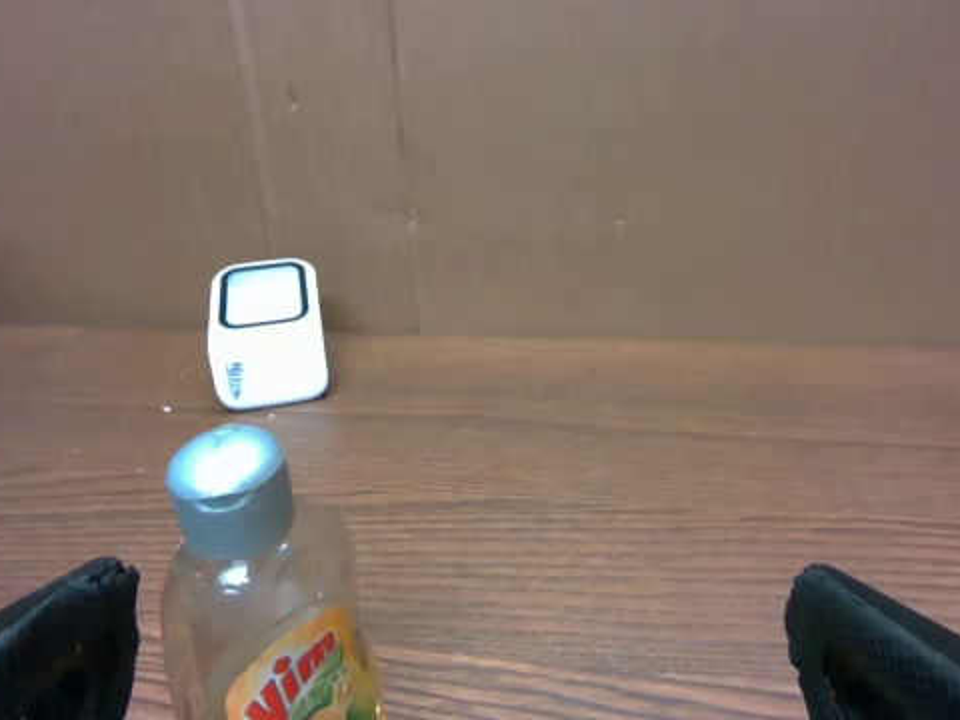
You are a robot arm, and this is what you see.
Input: If the bottle at pixel <269, 661> were pushed sideways toward the image's nearest edge, would it go left or right?
Output: Left
Input: To find the white barcode scanner at pixel <269, 361> in a copy of this photo flipped top-to-bottom, should you look on the right or left?
Output: Left
